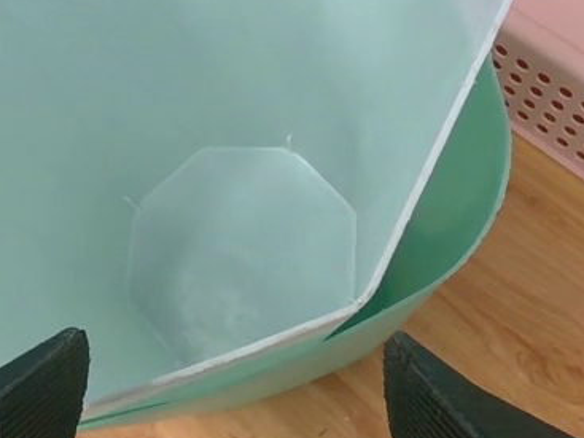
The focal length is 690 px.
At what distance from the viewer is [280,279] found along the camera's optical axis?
0.448 metres

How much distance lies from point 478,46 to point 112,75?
0.244 m

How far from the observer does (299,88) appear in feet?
1.274

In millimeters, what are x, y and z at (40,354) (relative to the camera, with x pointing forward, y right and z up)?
(122, -46, -25)

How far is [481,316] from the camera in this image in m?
0.432

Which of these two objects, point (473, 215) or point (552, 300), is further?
point (552, 300)

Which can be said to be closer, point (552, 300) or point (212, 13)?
point (212, 13)

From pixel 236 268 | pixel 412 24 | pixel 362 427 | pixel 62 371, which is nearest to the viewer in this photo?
pixel 62 371

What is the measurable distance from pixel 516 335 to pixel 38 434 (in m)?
0.365

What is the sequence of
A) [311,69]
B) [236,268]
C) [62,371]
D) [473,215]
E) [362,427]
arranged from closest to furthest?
1. [62,371]
2. [473,215]
3. [311,69]
4. [362,427]
5. [236,268]

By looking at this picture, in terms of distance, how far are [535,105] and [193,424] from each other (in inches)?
11.49

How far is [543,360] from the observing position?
0.421m

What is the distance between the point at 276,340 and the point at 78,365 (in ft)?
0.139

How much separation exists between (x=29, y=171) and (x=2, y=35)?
0.072m

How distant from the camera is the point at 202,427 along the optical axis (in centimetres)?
42.7

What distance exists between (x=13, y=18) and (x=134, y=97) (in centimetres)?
10.4

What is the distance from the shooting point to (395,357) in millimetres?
135

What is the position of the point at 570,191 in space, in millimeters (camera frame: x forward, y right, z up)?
(450, 179, 17)

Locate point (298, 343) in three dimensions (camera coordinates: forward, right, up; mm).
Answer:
(156, 1, -29)

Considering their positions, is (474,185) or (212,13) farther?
(212,13)

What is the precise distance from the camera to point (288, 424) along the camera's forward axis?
423 millimetres

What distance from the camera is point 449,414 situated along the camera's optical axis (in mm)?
95

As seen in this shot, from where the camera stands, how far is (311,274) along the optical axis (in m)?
0.447
